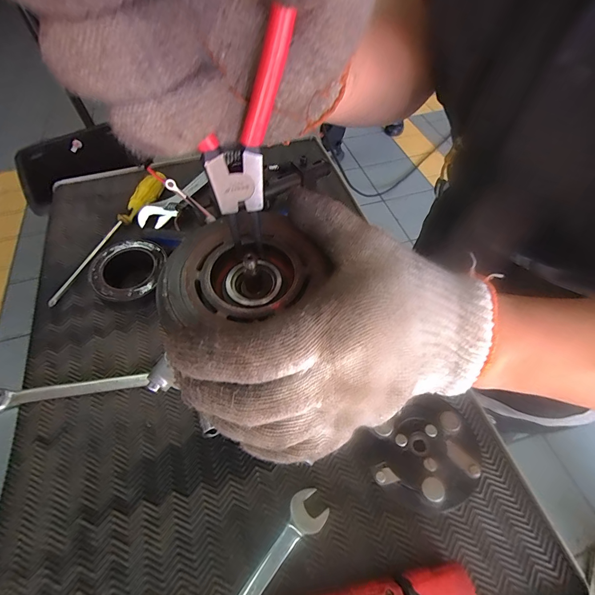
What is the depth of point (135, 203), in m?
0.47
